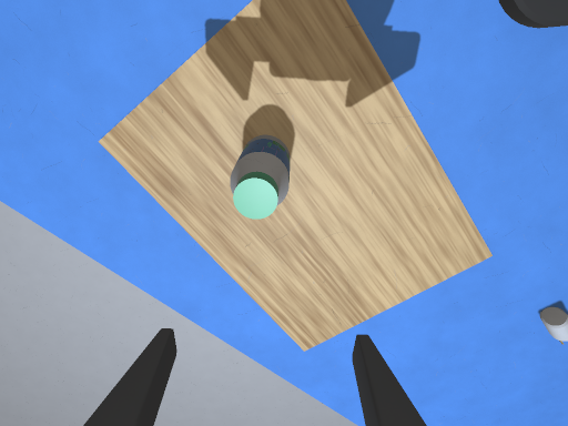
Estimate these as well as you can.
- camera-to-bottle at (261, 176) distance: 22.2 cm.
- the charger at (556, 323) observed depth: 35.5 cm.
- camera-nearest of the surface at (397, 245) and the surface at (123, 287): The surface at (397, 245).
- the surface at (75, 142) to the charger at (556, 323) dist: 51.4 cm.
